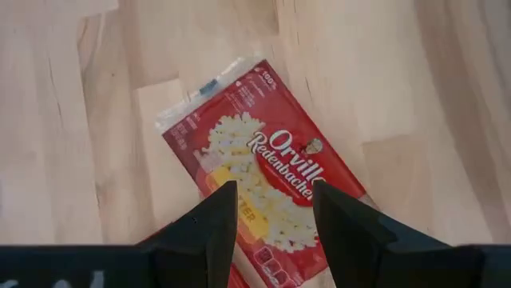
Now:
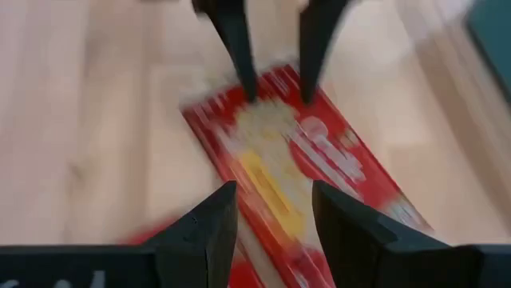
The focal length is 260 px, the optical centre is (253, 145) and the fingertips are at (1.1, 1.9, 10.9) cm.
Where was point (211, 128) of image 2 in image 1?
[188, 149]
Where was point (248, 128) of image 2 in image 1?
[219, 146]
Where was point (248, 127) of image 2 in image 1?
[219, 145]
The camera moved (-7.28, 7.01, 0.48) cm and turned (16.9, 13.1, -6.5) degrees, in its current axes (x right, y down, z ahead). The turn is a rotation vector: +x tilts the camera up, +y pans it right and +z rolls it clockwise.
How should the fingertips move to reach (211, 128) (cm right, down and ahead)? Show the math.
In image 1: (188, 149)
Lens distortion: small
Corrected for the turn = (188, 149) rotated by (-16.9, -13.1, 6.5) degrees = (110, 220)
Disparity in x = 110 - 211 = -101 px
Pixels from centre = 110 - 253 = -143 px
Depth = (focal length × move right - pixels from centre × move ahead) / disparity = (260 × (-7.28) - (-143) × 0.48) / (-101) = (-1892.8 - (-68.64)) / (-101) = -1824.16 / (-101) = 18.1 cm
Right of the camera = (x - centre x) × depth / focal length = (211 - 253) × 18.1 / 260 = -2.9 cm
Down from the camera = (y - centre y) × depth / focal length = (128 - 145) × 18.1 / 260 = -1.2 cm
Offset = (right, down, depth) - fingertips = (-2.9, -1.2, 18.1) - (1.1, 1.9, 10.9) = (-4.0, -3.1, 7.2) cm
Between the fingers? no
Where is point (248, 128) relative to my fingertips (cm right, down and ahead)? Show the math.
In image 1: (219, 146)
Lens distortion: small
Corrected for the turn = (219, 146) rotated by (-16.9, -13.1, 6.5) degrees = (148, 220)
Disparity in x = 148 - 248 = -100 px
Pixels from centre = 148 - 253 = -105 px
Depth = (focal length × move right - pixels from centre × move ahead) / disparity = (260 × (-7.28) - (-105) × 0.48) / (-100) = (-1892.8 - (-50.4)) / (-100) = -1842.4 / (-100) = 18.4 cm
Right of the camera = (x - centre x) × depth / focal length = (248 - 253) × 18.4 / 260 = -0.4 cm
Down from the camera = (y - centre y) × depth / focal length = (128 - 145) × 18.4 / 260 = -1.2 cm
Offset = (right, down, depth) - fingertips = (-0.4, -1.2, 18.4) - (1.1, 1.9, 10.9) = (-1.5, -3.1, 7.5) cm
Between the fingers? no
